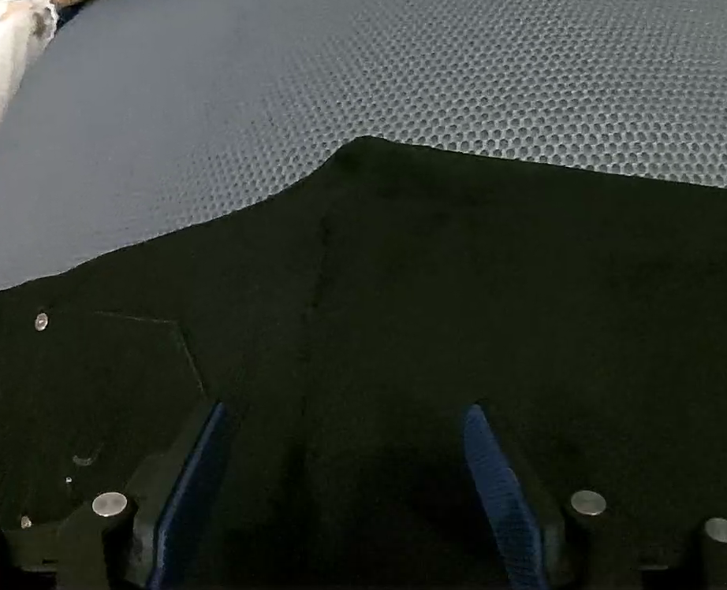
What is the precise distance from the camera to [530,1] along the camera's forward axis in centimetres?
23.4

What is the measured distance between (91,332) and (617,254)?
0.247 m

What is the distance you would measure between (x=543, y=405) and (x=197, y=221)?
19.9cm

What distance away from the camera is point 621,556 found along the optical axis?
6.4 centimetres

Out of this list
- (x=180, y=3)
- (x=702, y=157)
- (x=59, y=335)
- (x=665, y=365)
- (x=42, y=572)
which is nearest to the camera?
(x=42, y=572)

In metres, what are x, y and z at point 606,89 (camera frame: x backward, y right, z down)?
(-0.203, 0.119, -0.099)

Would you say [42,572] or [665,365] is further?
[665,365]

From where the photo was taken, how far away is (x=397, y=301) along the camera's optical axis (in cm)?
19.3

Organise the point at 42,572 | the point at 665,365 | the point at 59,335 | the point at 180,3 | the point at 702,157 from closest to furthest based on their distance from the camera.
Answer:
the point at 42,572 < the point at 665,365 < the point at 702,157 < the point at 59,335 < the point at 180,3

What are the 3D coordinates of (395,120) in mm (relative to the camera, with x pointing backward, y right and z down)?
(-235, 16, -88)

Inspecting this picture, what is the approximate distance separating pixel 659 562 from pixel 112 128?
1.296ft

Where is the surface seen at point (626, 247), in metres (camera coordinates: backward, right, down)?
(-0.174, 0.104, -0.018)

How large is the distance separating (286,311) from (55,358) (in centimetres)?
13.7

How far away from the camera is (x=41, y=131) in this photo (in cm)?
37.3

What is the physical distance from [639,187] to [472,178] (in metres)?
0.072

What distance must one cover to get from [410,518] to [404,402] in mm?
43

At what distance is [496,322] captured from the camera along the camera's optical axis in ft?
0.591

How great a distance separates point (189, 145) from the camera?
0.928ft

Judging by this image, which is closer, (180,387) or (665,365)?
(665,365)

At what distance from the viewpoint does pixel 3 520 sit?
0.198 metres

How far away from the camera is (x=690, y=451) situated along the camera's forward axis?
0.454ft

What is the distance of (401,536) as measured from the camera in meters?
0.154

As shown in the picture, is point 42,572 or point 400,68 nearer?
point 42,572
